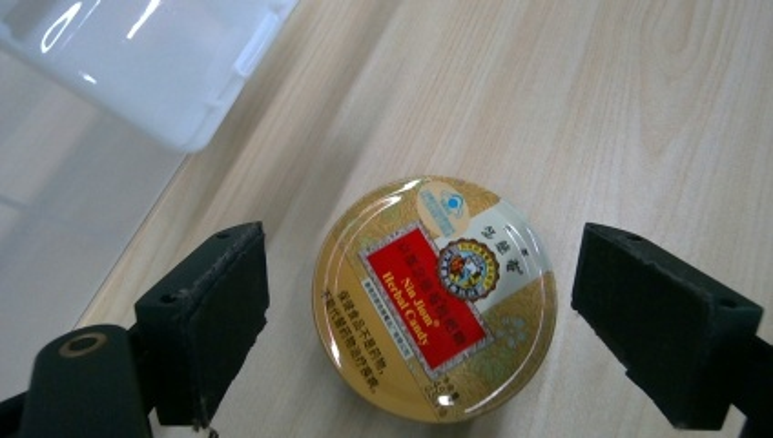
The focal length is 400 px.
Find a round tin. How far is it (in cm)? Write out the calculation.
Location: (432, 302)
Opposite edges: (312, 299), (555, 299)
Size in the image = 555 − 312 = 243 px
Real size ≈ 6.9 cm
Depth = focal length × real size / size in the image = 400 × 6.9 / 243 = 11.4 cm
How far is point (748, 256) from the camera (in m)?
0.140
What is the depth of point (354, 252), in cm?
11.7
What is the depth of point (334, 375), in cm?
12.9
